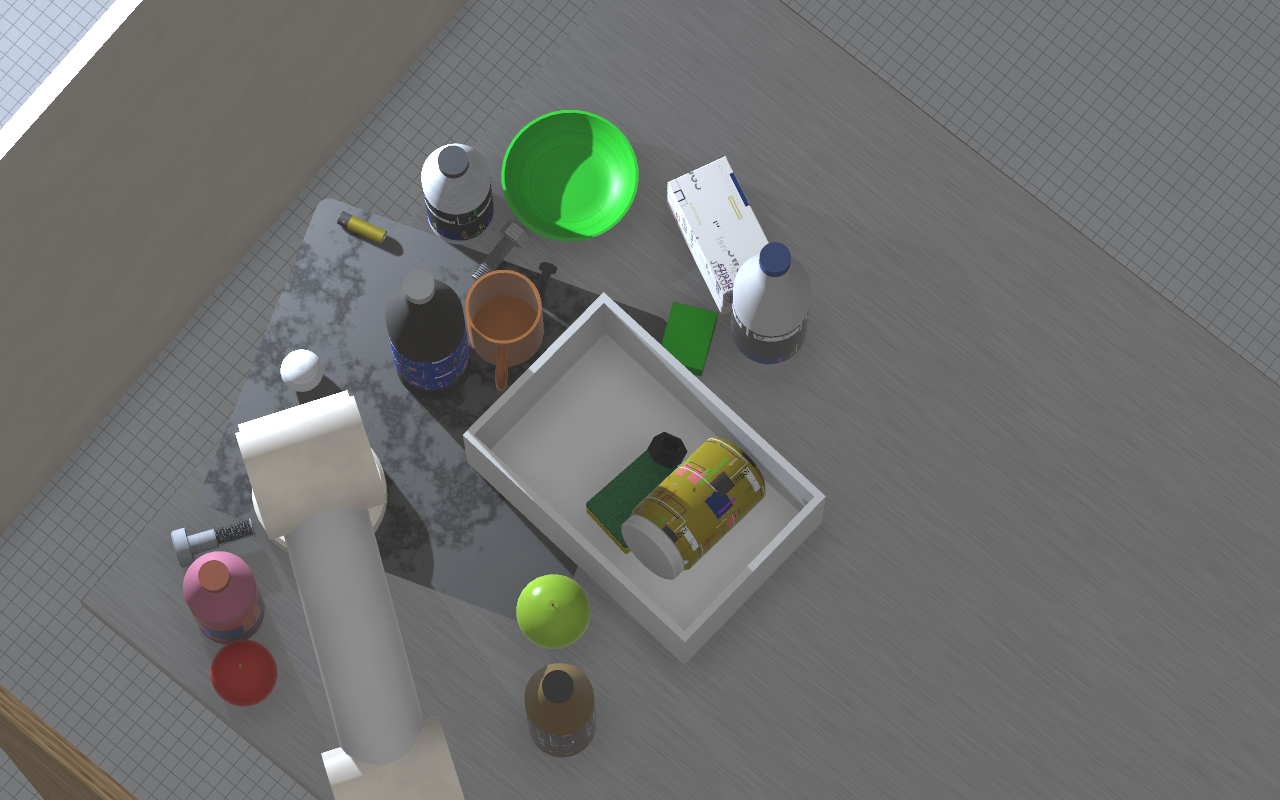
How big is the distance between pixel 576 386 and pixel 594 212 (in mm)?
183

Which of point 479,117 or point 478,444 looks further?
point 479,117

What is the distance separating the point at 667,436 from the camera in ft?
15.116

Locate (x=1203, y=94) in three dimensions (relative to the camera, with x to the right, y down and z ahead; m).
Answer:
(0.687, -0.372, 5.641)

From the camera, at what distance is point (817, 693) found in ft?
15.071

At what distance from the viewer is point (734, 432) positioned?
4.573 meters

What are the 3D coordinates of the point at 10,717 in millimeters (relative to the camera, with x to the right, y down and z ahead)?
(-574, 290, 4220)

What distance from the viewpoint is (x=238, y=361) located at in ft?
18.258

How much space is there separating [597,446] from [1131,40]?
50.77 inches

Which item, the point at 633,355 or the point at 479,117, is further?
the point at 479,117

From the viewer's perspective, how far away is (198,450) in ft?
18.172

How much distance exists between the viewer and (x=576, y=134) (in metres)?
4.722

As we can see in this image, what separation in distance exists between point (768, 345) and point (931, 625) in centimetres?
32.7

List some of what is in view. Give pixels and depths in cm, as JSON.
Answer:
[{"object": "battery", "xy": [362, 227], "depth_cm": 469.6}, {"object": "mug", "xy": [504, 320], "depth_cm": 468.3}]

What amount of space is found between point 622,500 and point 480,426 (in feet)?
0.563

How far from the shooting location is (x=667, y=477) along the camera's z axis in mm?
4558

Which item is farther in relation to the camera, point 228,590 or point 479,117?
point 479,117

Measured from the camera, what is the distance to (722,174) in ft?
15.222
